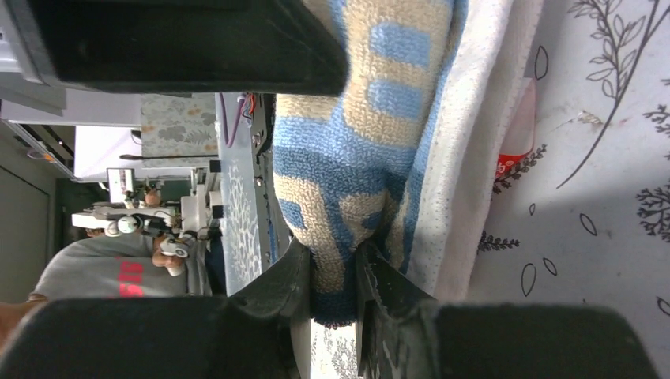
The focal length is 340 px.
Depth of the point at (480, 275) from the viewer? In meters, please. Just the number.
0.113
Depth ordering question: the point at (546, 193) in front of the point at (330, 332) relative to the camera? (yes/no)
Yes
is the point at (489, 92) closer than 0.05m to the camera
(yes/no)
No
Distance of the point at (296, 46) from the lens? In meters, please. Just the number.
0.091
